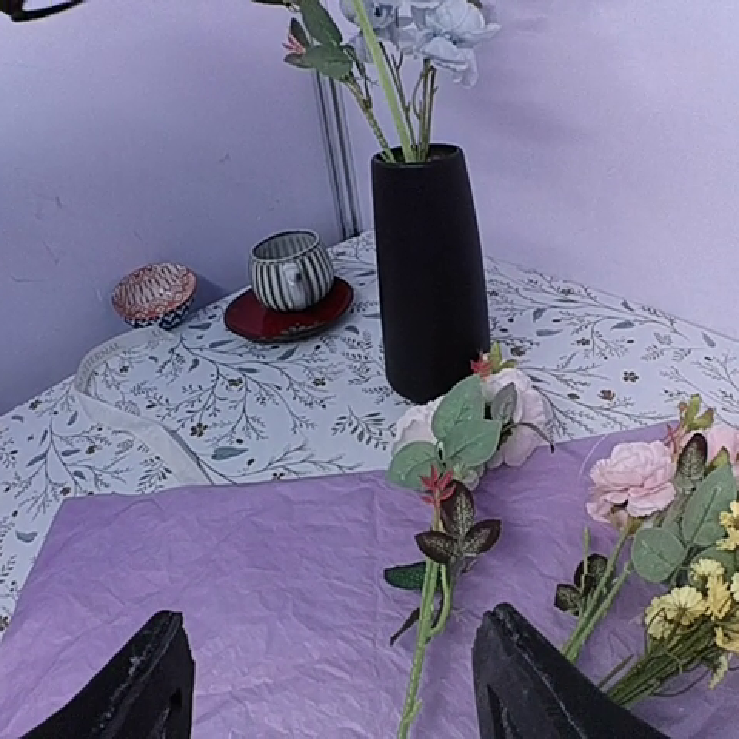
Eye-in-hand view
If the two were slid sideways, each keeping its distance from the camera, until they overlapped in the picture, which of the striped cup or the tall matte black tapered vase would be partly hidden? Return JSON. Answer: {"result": "the striped cup"}
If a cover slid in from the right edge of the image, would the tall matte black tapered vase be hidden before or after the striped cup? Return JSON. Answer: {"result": "before"}
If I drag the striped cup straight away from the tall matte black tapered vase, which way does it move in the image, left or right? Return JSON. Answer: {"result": "left"}
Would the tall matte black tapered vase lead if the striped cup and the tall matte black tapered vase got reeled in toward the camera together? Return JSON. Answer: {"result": "yes"}
